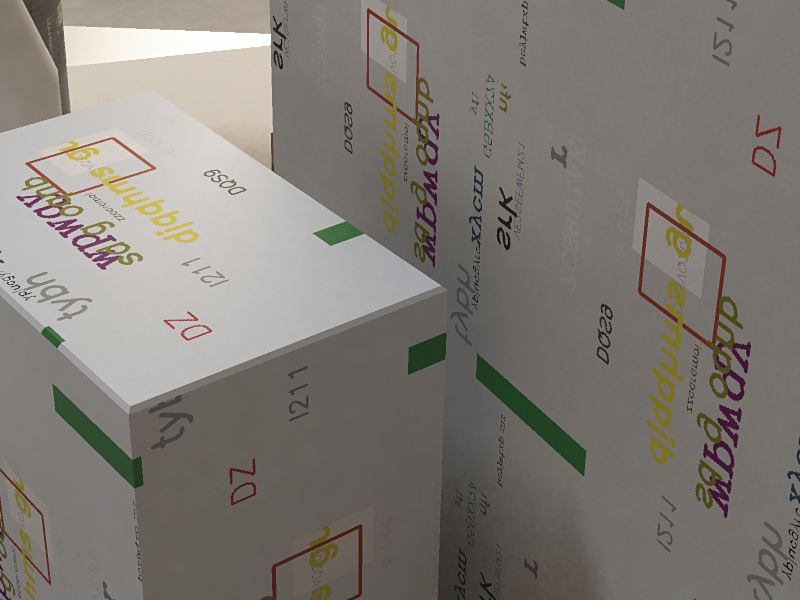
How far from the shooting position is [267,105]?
726mm

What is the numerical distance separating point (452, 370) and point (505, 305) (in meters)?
0.028

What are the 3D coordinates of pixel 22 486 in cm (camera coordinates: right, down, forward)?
(-6.7, 3.3, 31.6)

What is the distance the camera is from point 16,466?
31.5 centimetres

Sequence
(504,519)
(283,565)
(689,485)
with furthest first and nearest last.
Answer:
(504,519) > (283,565) > (689,485)

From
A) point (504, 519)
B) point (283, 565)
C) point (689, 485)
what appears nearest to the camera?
point (689, 485)

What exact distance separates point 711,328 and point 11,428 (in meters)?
0.125

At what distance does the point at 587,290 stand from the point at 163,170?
0.291ft

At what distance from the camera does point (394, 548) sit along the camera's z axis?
320 mm

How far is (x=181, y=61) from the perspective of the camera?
2.500 feet

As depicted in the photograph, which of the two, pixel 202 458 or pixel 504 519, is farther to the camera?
pixel 504 519

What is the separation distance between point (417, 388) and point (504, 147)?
1.71 inches

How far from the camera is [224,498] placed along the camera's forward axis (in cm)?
28.7

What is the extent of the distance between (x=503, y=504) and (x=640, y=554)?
0.043 meters

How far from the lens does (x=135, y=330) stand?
28.5 cm

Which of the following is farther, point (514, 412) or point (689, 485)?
point (514, 412)

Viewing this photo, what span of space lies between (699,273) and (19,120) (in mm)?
195

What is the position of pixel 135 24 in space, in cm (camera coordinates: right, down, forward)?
(-39.3, -40.9, 266.2)

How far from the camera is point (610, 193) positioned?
27.5cm

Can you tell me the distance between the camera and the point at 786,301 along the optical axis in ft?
0.802

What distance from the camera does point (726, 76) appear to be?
0.243 metres

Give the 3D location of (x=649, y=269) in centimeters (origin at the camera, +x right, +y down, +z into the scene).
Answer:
(3.8, -0.5, 27.1)
